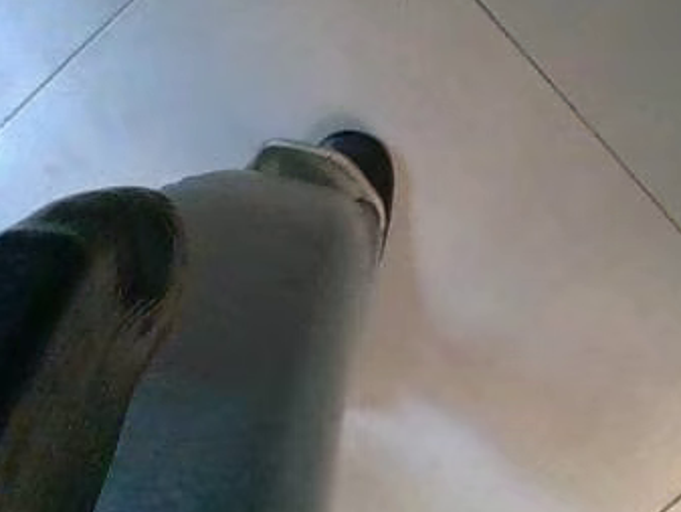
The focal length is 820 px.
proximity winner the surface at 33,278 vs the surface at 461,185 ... the surface at 33,278
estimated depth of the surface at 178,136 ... 0.64 meters
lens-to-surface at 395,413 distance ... 0.68 meters
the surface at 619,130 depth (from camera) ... 0.62 meters
